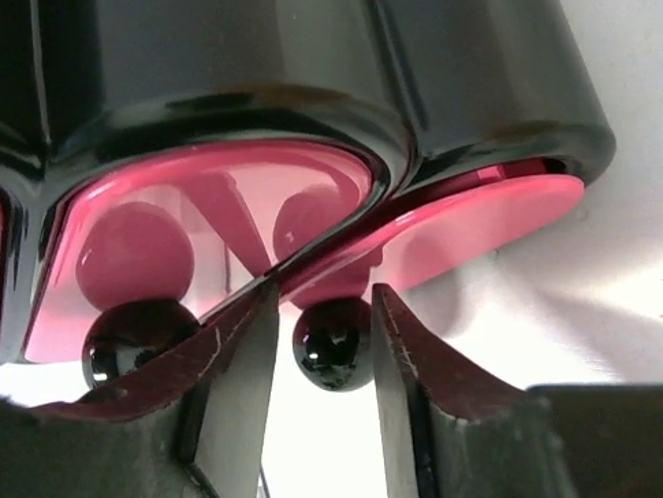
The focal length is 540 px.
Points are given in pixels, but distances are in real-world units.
Going straight from pixel (595, 459) to pixel (271, 285) covers 11 cm.
distance from the lowest pink drawer at (480, 226) to the small black ball knob at (335, 341) is roughly 6 cm
The vector from pixel (168, 292) to pixel (610, 346) has a length of 11 cm.
The distance from the camera to pixel (168, 292) comes out to 13 cm.
